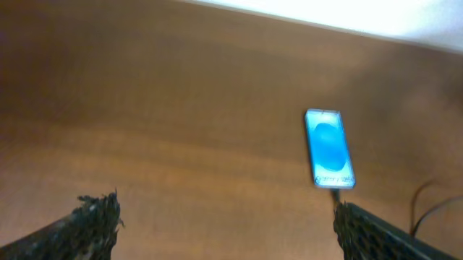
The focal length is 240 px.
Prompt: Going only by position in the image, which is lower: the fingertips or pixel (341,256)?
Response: Pixel (341,256)

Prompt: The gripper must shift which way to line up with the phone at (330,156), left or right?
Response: Right

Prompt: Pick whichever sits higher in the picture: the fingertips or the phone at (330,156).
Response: The phone at (330,156)

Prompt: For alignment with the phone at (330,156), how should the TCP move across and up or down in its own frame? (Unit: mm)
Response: Right: 184 mm, then down: 165 mm

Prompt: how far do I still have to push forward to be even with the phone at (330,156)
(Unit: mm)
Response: 303 mm

